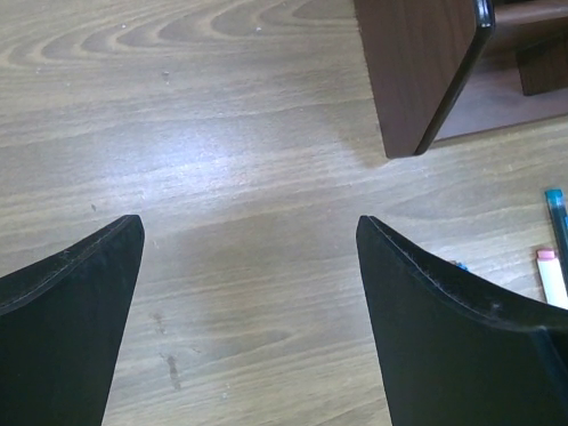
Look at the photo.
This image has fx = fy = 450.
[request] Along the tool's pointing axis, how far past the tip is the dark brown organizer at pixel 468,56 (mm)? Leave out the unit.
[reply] 79
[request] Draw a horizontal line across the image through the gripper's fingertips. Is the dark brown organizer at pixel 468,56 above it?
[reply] yes
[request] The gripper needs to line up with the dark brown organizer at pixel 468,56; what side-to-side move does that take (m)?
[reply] 0.093 to the right
